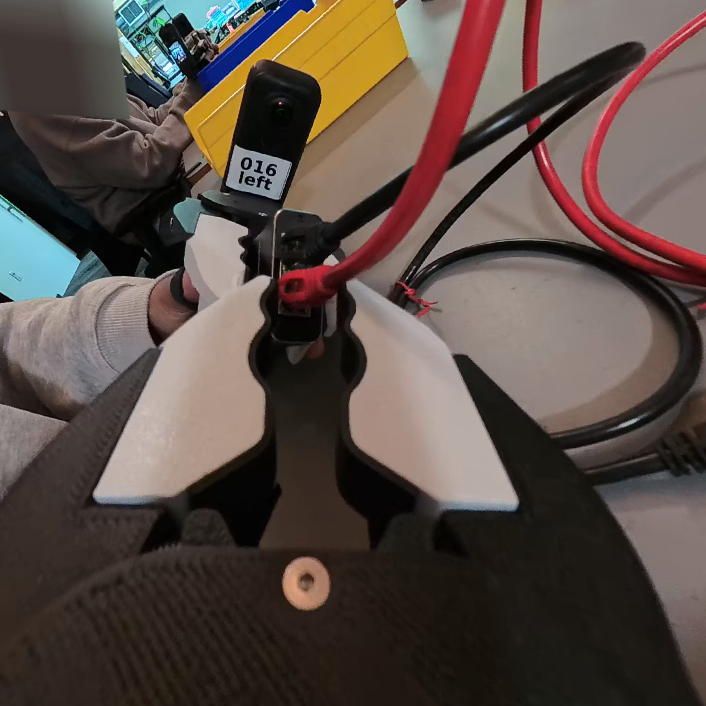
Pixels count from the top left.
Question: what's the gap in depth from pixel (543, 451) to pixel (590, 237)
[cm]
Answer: approx. 10.5 cm

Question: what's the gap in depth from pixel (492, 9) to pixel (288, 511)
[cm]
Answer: approx. 14.4 cm

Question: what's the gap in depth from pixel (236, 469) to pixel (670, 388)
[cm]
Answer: approx. 7.8 cm

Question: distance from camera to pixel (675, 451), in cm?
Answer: approx. 13.4 cm

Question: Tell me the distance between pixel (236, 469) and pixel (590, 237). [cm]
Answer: approx. 18.3 cm

